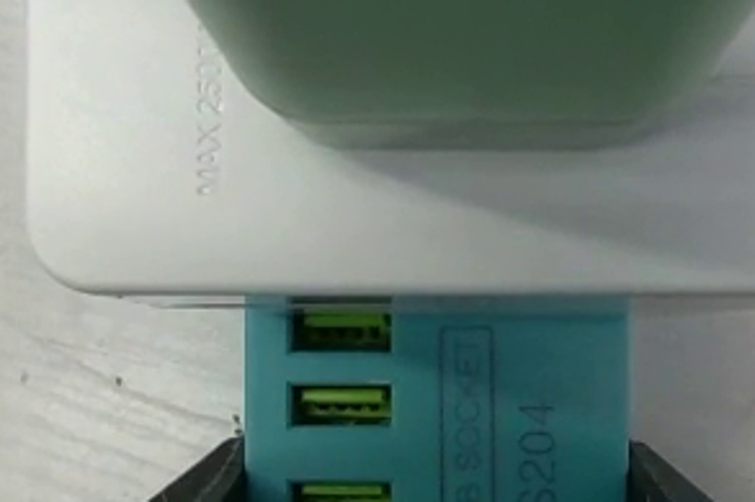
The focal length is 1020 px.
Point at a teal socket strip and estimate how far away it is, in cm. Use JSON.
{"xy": [436, 459], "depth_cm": 12.6}
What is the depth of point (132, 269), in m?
0.089
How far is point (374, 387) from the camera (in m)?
0.128
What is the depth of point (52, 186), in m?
0.089
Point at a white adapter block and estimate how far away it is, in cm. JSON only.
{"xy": [173, 189], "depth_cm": 8.8}
